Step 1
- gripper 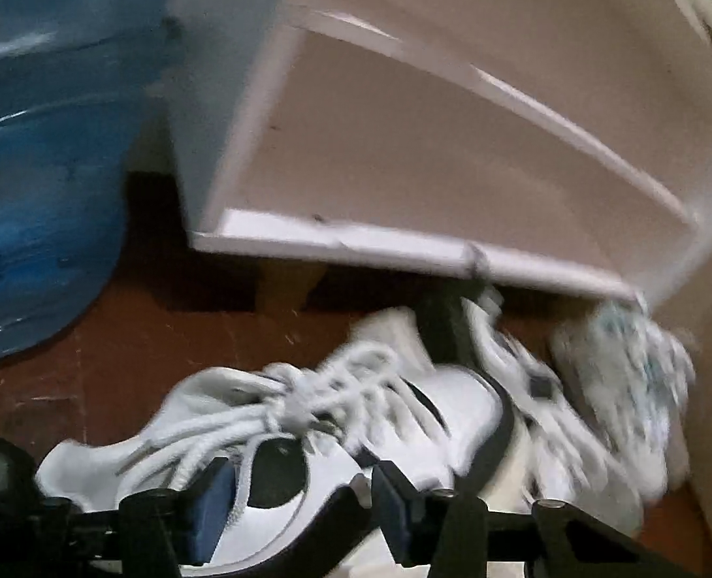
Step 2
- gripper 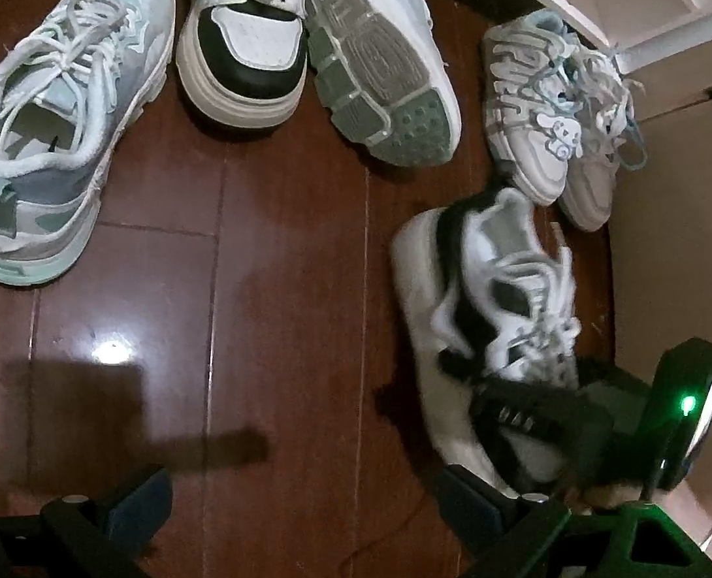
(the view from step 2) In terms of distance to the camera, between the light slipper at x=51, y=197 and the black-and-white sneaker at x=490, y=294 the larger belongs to the black-and-white sneaker.
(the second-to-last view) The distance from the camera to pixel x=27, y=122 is 21 cm.
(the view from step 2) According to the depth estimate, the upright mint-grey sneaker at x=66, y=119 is 22 cm from the camera.
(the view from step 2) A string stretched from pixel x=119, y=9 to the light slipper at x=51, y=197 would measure 14 cm.
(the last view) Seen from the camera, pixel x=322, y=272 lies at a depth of 37 cm.
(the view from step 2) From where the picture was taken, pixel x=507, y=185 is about 49 cm away.
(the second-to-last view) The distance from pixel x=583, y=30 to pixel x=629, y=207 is 25 cm.
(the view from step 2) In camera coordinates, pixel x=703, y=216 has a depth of 46 cm.
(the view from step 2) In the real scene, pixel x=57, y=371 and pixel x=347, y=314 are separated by 21 cm, point to point.
